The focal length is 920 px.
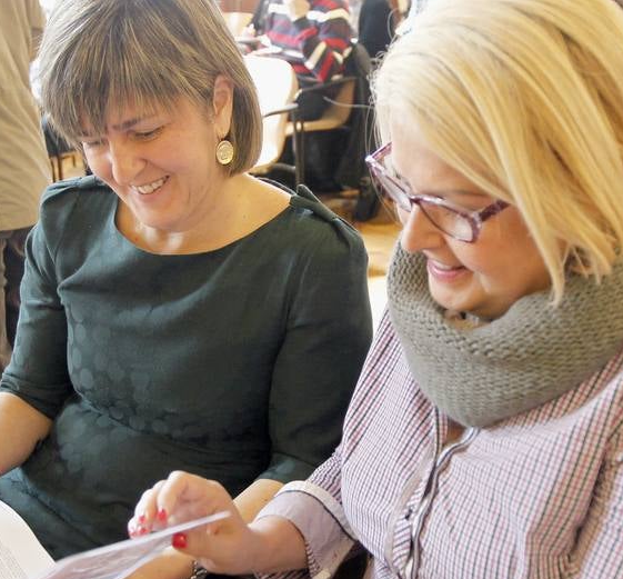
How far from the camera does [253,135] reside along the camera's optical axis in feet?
4.10

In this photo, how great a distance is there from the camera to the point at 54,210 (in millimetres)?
1319

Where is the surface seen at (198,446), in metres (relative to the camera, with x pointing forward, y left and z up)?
(1.21, 0.15, -0.21)

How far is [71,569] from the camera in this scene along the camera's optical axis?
0.82m

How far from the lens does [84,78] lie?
42.7 inches

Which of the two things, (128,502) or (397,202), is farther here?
(128,502)

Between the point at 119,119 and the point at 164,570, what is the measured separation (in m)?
0.54

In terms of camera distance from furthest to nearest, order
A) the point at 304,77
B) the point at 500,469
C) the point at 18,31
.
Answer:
the point at 304,77
the point at 18,31
the point at 500,469

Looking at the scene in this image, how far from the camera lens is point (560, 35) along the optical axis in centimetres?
75

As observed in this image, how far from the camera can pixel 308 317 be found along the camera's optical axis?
1.15 metres

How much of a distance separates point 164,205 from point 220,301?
143 millimetres

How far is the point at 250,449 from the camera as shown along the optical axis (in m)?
1.23

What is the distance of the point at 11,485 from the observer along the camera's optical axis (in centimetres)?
129

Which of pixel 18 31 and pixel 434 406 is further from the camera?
pixel 18 31

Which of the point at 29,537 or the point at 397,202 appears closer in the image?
the point at 397,202

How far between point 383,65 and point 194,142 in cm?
39

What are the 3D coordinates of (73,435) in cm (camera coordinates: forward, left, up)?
(126, 33, -20)

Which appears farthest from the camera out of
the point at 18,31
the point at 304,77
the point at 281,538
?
the point at 304,77

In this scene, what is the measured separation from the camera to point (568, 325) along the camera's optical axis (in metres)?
0.78

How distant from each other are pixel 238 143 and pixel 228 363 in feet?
0.98

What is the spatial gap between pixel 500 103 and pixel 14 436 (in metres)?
0.87

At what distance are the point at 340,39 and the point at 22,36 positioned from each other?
294cm

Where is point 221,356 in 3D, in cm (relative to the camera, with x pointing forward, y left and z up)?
(117, 12, -9)
